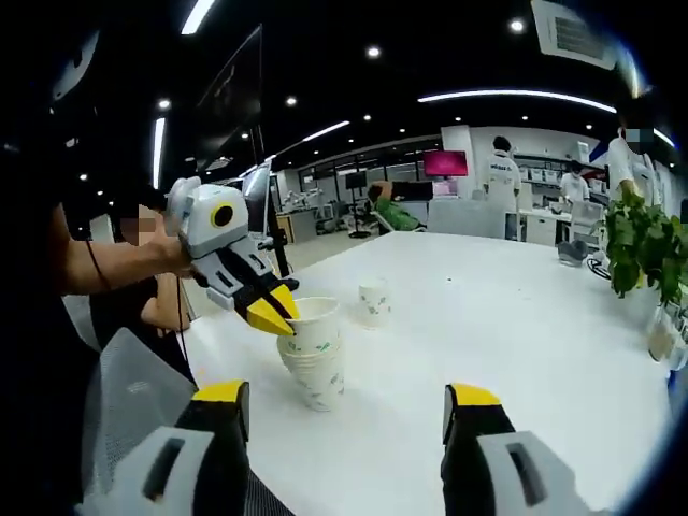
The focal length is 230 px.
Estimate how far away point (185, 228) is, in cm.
18.3
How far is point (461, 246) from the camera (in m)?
0.877
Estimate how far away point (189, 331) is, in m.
0.481
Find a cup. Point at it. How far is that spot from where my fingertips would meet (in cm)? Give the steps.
Where the fingertips would meet: at (363, 368), depth ~ 12.8 cm
Cup: at (373, 292), depth ~ 40.4 cm
Ahead = object depth - fingertip depth = 40.4 - 12.8 = 27.6 cm
Right of the fingertips ~ 4.0 cm
Down from the fingertips ~ -2.5 cm
Distance = sqrt(ahead**2 + right**2 + down**2) = sqrt(27.6**2 + 4.0**2 + (-2.5)**2) = 28.0 cm
